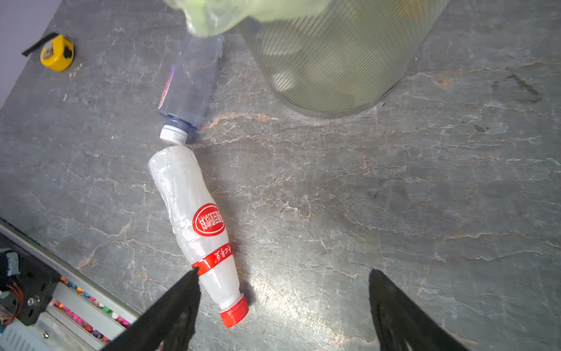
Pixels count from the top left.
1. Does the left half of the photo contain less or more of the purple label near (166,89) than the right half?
more
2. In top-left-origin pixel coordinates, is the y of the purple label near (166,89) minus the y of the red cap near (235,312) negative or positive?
negative
